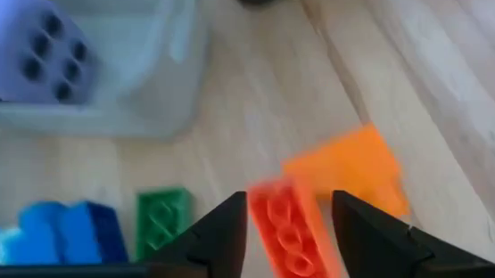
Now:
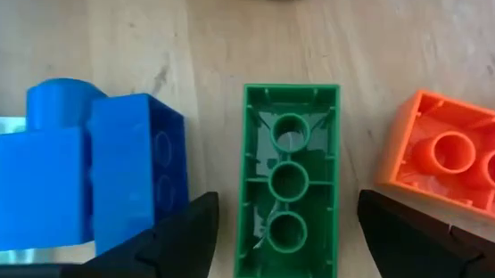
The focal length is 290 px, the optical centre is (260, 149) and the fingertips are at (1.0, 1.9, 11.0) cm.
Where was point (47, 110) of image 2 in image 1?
[32, 221]
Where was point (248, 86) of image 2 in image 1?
[140, 195]
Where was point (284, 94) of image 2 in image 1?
[158, 196]
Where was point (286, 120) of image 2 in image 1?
[160, 209]
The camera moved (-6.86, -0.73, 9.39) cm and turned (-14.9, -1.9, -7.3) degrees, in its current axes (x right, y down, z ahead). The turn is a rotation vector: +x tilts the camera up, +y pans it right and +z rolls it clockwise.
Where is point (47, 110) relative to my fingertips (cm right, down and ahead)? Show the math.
Match in image 1: (32, 221)
Lens distortion: small
With the camera's turn undone = (32, 221) rotated by (14.9, 1.9, 7.3) degrees = (49, 116)
Shift in y = 116 - 110 = 6 px, too small to triangulate
Depth by eye: about 9.7 cm
Right of the camera = (x - centre x) * depth / focal length = (47 - 260) * 9.7 / 290 = -7.1 cm
Down from the camera = (y - centre y) * depth / focal length = (110 - 149) * 9.7 / 290 = -1.3 cm
From the fingertips = (right, down, depth) - fingertips = (-7.1, -1.3, 9.7) - (1.0, 1.9, 11.0) = (-8.1, -3.2, -1.3) cm
Is that point where the fingertips would close? no
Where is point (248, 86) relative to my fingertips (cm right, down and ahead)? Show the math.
Match in image 1: (140, 195)
Lens distortion: small
With the camera's turn undone = (140, 195) rotated by (14.9, 1.9, 7.3) degrees = (151, 104)
Shift in x = 151 - 248 = -97 px
Pixels from centre = 151 - 260 = -109 px
Depth = (focal length * move right - pixels from centre * move ahead) / shift = (290 * (-6.86) - (-109) * 9.39) / (-97) = (-1989.4 - (-1023.51)) / (-97) = -965.89 / (-97) = 10.0 cm
Right of the camera = (x - centre x) * depth / focal length = (248 - 260) * 10.0 / 290 = -0.4 cm
Down from the camera = (y - centre y) * depth / focal length = (86 - 149) * 10.0 / 290 = -2.2 cm
From the fingertips = (right, down, depth) - fingertips = (-0.4, -2.2, 10.0) - (1.0, 1.9, 11.0) = (-1.4, -4.1, -1.0) cm
Is that point where the fingertips would close? no
